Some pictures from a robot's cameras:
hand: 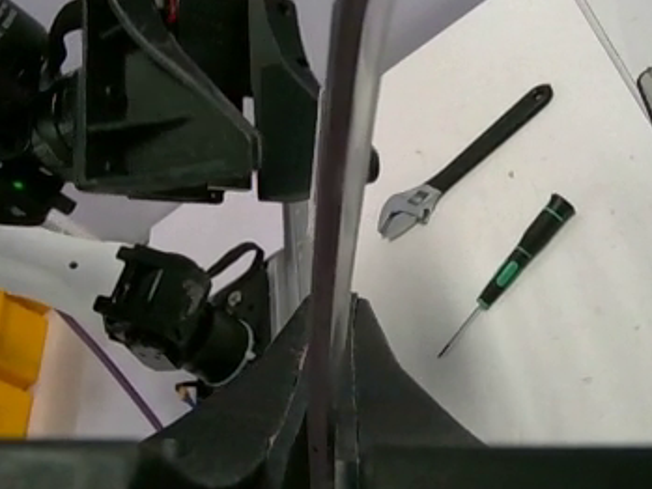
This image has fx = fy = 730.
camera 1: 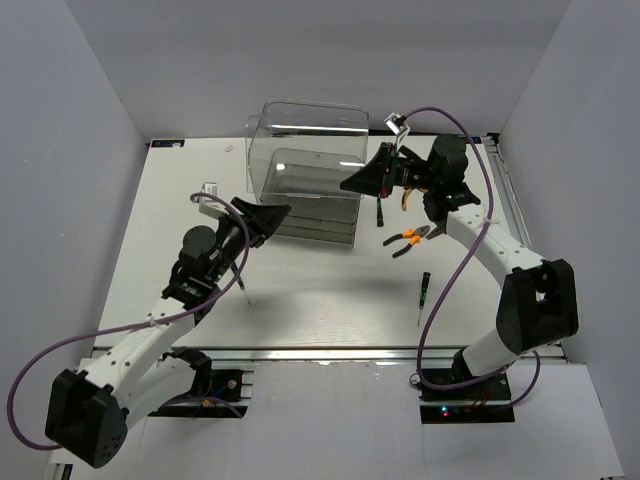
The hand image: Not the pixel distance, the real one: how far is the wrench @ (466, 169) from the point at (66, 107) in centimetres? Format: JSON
{"result_cm": 36.2}

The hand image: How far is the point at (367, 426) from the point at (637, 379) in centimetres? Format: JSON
{"result_cm": 39.6}

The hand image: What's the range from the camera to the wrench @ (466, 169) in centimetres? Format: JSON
{"result_cm": 62.7}

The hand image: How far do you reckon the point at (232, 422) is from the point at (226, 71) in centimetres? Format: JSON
{"result_cm": 28.1}

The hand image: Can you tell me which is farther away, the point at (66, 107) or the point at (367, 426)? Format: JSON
{"result": "point at (66, 107)"}

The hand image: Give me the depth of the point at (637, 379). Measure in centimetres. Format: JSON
{"result_cm": 42.8}

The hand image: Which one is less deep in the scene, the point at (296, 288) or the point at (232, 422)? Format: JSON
{"result": "point at (232, 422)"}

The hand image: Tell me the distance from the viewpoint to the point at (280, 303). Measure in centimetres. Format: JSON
{"result_cm": 70.1}

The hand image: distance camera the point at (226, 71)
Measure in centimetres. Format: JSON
{"result_cm": 34.4}

